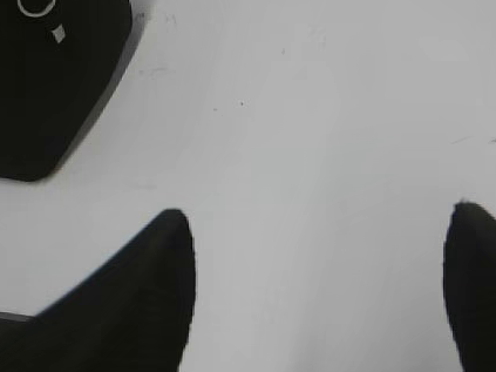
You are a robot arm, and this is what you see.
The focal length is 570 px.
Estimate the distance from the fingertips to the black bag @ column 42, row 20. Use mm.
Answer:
~291 millimetres
